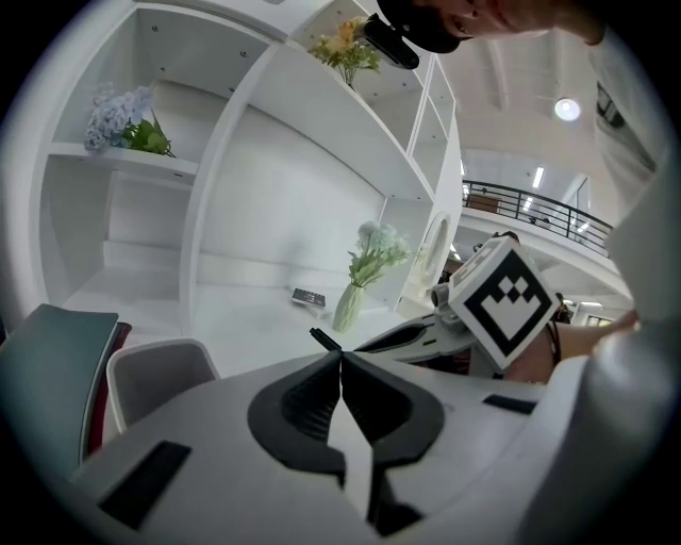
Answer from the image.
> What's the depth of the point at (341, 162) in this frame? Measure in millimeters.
approx. 537 millimeters
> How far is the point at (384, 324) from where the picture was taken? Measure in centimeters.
approx. 54.2 centimeters
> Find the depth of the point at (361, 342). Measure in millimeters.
approx. 386 millimeters
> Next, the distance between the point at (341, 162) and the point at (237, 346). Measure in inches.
approx. 25.4 inches
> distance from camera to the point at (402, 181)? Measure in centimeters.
approx. 53.2 centimeters
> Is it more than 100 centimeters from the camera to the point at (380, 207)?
no
